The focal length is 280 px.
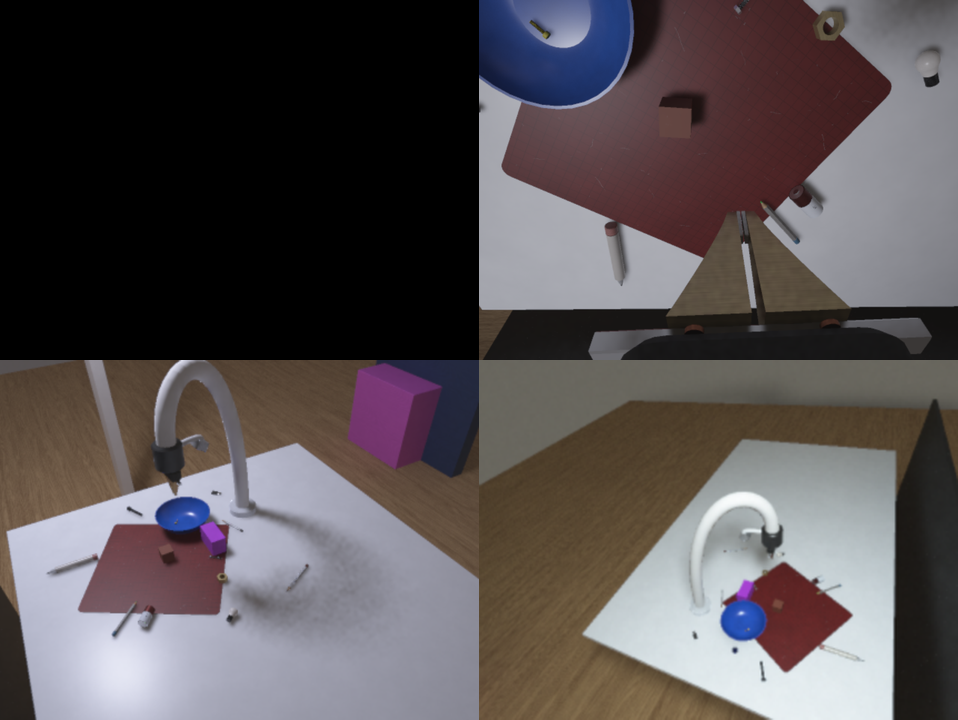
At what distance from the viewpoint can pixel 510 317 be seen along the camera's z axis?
2.072 ft

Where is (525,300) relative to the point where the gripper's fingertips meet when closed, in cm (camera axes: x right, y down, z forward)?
(-37.1, 21.0, 40.4)

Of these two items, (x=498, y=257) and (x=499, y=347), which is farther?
(x=499, y=347)

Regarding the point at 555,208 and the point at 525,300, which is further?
the point at 525,300

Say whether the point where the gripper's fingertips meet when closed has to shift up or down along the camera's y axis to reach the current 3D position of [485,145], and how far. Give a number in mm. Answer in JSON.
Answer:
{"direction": "up", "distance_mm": 58}

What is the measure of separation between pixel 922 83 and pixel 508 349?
33.57 inches

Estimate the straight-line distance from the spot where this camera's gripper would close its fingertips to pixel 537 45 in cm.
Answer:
30.1

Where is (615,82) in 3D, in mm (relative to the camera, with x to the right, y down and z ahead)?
(-100, -95, 273)

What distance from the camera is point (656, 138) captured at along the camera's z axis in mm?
359

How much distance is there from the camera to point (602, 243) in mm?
459

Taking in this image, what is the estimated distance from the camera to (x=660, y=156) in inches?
14.74

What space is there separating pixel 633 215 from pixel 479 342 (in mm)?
2399

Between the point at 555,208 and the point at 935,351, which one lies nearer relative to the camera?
the point at 555,208

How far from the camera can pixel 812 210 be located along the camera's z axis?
0.40m

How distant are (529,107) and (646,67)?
5.81 inches

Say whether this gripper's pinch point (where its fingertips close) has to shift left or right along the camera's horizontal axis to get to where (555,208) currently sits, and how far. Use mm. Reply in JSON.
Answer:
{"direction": "left", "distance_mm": 249}

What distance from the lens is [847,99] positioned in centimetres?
34.3

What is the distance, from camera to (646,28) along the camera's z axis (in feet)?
0.96

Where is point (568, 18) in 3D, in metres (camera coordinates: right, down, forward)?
(-0.148, -0.160, 0.280)

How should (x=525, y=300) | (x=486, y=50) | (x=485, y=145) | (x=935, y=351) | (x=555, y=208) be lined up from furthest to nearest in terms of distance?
(x=935, y=351), (x=525, y=300), (x=555, y=208), (x=485, y=145), (x=486, y=50)

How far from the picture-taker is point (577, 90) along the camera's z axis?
29.3 cm

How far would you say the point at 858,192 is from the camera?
42.5cm

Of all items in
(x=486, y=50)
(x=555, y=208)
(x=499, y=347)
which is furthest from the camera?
(x=499, y=347)

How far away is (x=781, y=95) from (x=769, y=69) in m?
0.03

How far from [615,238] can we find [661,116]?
22.4 centimetres

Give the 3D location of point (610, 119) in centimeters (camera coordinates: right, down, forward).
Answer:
(-13.2, -7.3, 34.3)

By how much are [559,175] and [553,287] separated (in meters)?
0.25
